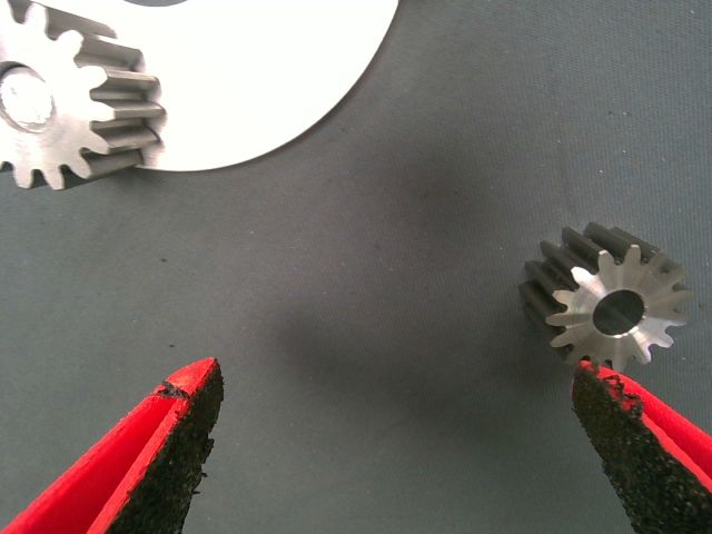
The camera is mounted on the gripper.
- Let me check the distance from pixel (553, 205) to the smaller gear @ (606, 305). In cm, please. A rough figure will do. Digits only.
= 4
- What depth does the camera see pixel (490, 378) at in cm? A rough figure will do. Digits only.
= 16
- is the smaller gear @ (606, 305) closer than 20 centimeters to the camera
= yes
- Give me the range from the camera to pixel (267, 388). In cm, please. A rough figure will do. Digits only.
= 16
- Depth reading at pixel (553, 205) in cm? A rough figure will do. Digits only.
= 14
- Work out how far pixel (646, 197) is from the camera's viewpoint. In cm, please. A rough figure will do. Digits only.
= 14
